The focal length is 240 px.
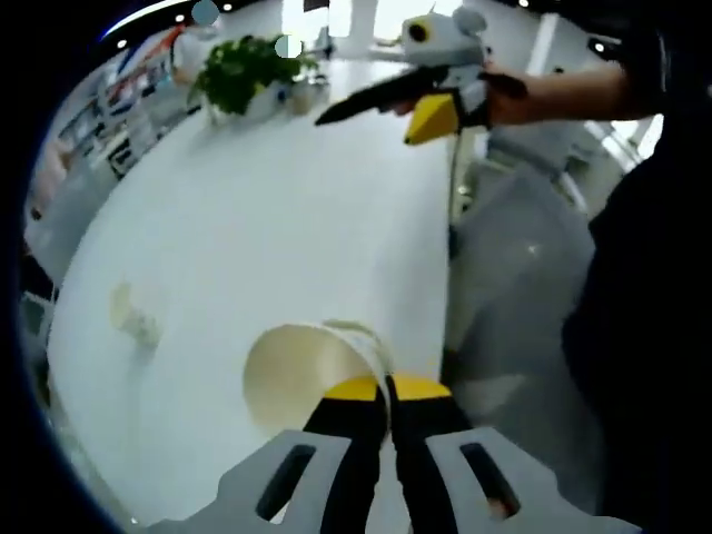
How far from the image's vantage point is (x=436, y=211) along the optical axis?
1.219ft

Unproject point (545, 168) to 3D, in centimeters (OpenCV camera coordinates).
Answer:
(89.8, -57.2, 96.4)

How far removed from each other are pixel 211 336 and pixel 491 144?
1.255 m

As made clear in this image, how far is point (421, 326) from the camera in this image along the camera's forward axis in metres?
0.273

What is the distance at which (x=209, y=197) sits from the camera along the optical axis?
0.365 meters

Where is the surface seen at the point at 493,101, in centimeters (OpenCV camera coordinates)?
(12.0, -18.3, 18.1)

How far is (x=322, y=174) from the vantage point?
40.4cm

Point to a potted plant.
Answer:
[239,72]

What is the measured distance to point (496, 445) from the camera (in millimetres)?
49

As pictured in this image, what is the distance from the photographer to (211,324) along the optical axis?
24.7cm

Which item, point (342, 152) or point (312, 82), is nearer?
point (342, 152)

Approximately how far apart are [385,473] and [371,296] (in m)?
0.210

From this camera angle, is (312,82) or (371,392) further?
(312,82)

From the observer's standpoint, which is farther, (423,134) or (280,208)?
(280,208)

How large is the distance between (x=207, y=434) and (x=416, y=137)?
0.360 metres

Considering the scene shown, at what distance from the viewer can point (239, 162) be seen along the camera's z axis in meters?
0.425

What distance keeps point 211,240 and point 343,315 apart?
0.256 meters

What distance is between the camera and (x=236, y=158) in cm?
43.8

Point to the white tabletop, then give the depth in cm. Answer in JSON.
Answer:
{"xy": [289, 223], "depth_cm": 33.8}
